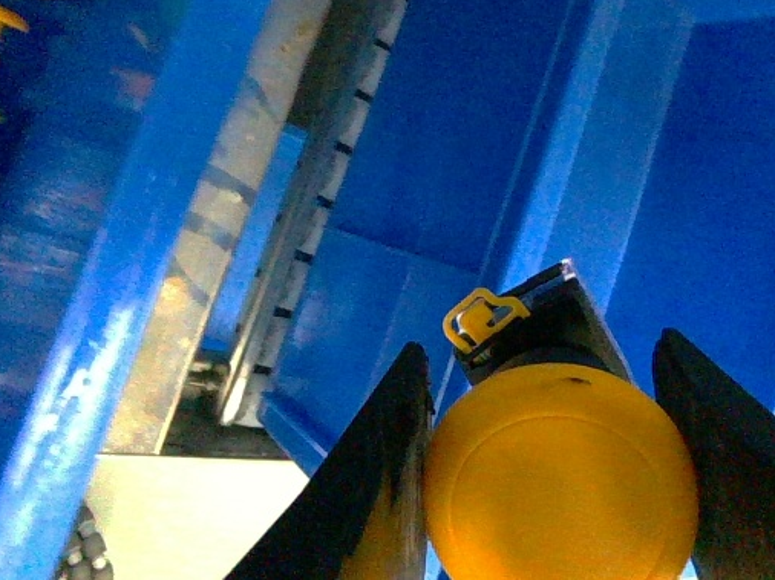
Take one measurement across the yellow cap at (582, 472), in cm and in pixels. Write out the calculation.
True size: about 3.5 cm
Edges: (425, 472), (693, 472)
Size in pixels = 693 - 425 = 268 px
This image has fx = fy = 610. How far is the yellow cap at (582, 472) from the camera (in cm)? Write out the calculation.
Distance = focal length * true size / size in pixels = 610 * 3.5 / 268 = 8.0 cm
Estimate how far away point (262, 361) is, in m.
0.399
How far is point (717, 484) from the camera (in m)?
0.074
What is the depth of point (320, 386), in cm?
34.7
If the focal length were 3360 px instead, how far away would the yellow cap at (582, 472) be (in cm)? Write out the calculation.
Distance = focal length * true size / size in pixels = 3360 * 3.5 / 268 = 43.9 cm
